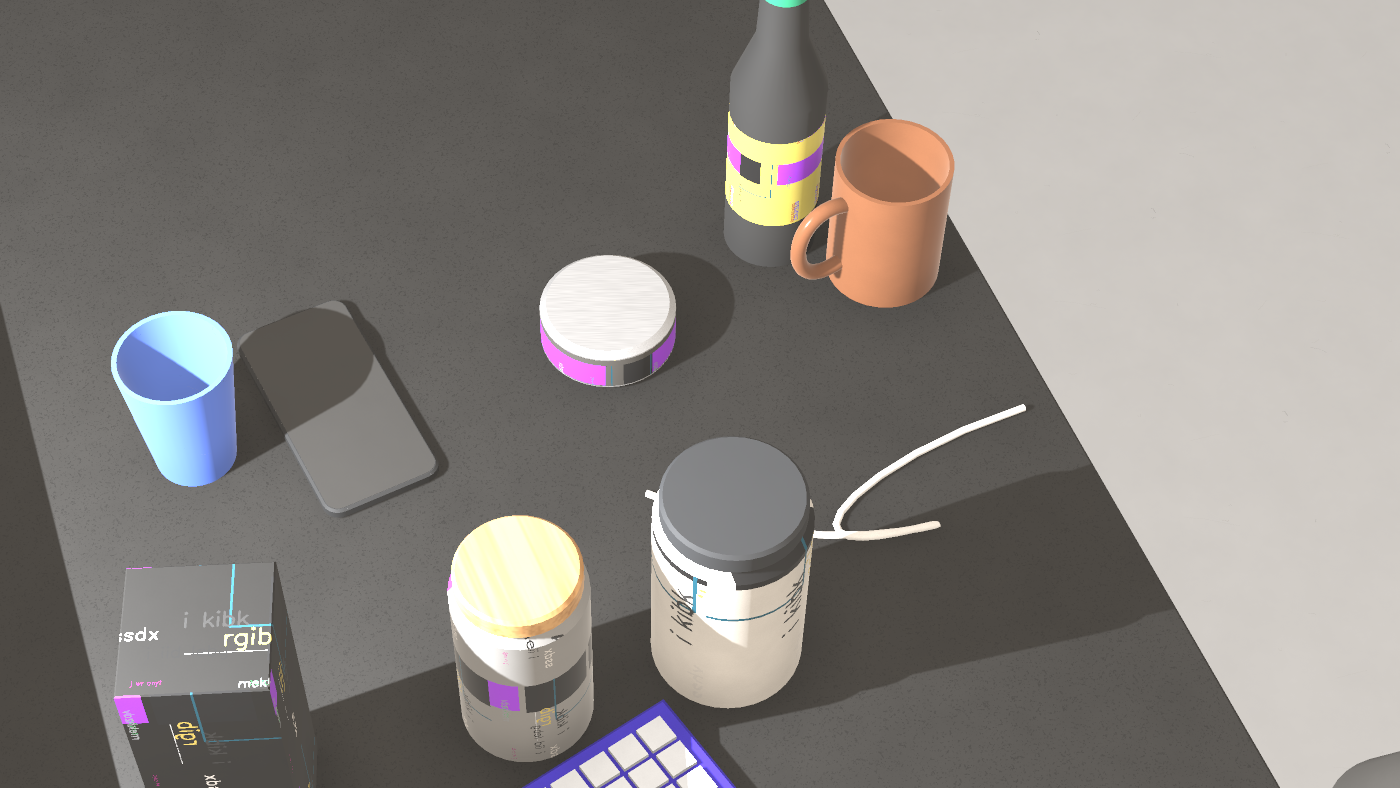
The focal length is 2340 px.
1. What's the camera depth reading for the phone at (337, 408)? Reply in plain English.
1.43 m.
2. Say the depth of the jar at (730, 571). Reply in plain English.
Around 1.21 m.
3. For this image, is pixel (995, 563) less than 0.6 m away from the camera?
no
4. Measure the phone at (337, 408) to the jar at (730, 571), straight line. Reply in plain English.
About 0.34 m, straight-line.
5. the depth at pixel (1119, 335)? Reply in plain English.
About 2.47 m.
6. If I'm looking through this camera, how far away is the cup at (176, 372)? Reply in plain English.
Maybe 1.39 m.
